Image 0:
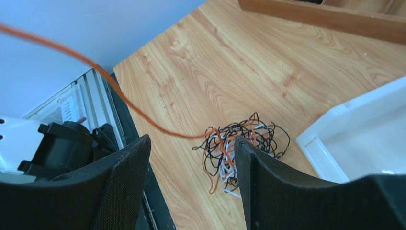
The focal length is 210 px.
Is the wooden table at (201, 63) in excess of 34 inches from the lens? No
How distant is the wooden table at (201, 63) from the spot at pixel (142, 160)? 13.3 inches
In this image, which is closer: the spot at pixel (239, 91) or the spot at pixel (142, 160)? The spot at pixel (142, 160)
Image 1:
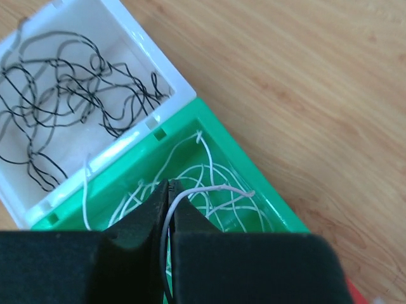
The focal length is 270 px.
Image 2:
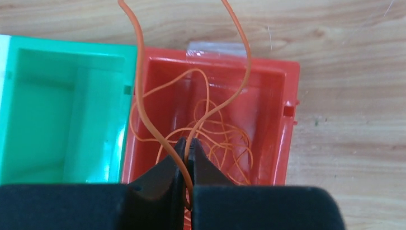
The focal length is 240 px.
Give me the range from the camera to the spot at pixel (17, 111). 8.3 inches
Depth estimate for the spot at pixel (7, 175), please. 8.2 inches
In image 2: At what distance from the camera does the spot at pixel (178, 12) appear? 10.3 inches
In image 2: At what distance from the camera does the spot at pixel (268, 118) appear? 8.6 inches
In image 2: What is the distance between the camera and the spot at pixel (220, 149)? 9.7 inches
